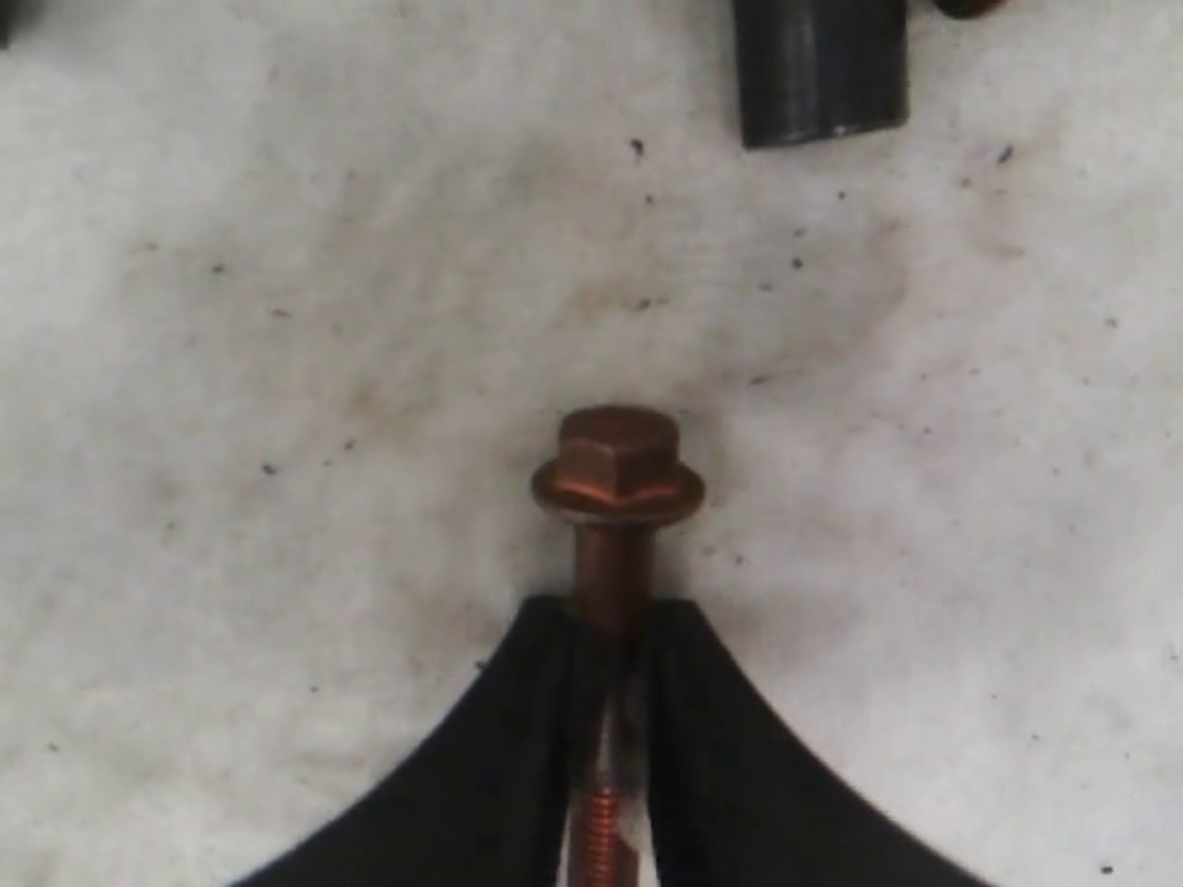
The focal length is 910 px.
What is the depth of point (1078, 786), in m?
0.136
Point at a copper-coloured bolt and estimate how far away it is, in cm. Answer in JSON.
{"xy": [618, 464], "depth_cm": 10.0}
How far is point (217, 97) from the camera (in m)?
0.097
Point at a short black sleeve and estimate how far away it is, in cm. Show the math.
Position in the image: (823, 72)
Opposite edges: (738, 74), (906, 74)
Span in pixels = 906 - 738 = 168 px
Actual span: about 1.7 cm
Depth = focal length * actual span / span in pixels = 910 * 1.7 / 168 = 9.2 cm
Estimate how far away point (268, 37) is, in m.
0.096
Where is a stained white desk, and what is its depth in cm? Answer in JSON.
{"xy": [261, 331], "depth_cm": 10.4}
